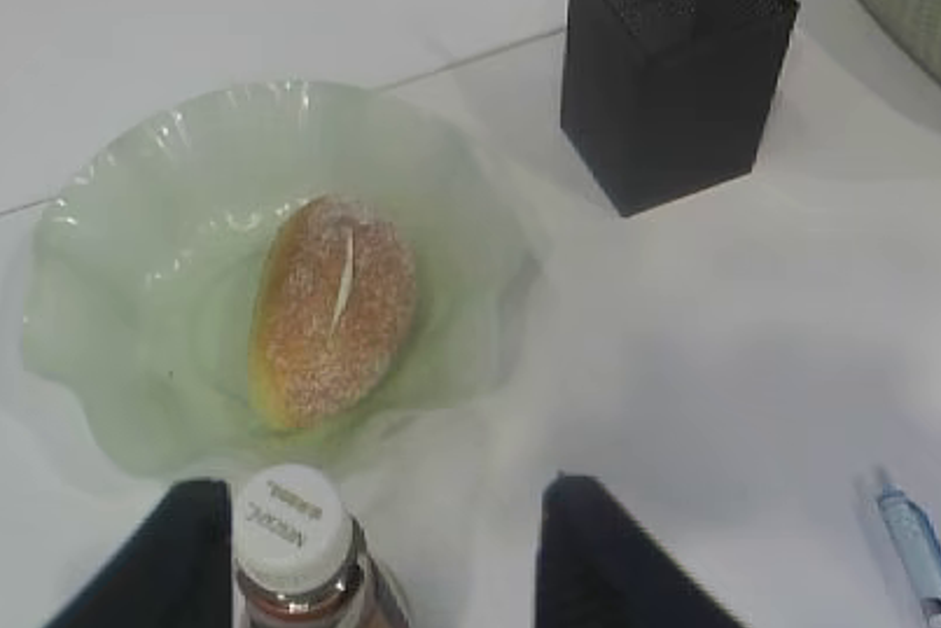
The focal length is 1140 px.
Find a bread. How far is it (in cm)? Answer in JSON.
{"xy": [325, 311], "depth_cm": 46.7}
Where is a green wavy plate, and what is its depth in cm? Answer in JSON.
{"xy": [115, 321], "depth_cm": 52.3}
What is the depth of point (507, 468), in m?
0.486
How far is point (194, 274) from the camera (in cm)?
55.7
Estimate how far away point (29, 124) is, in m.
0.638
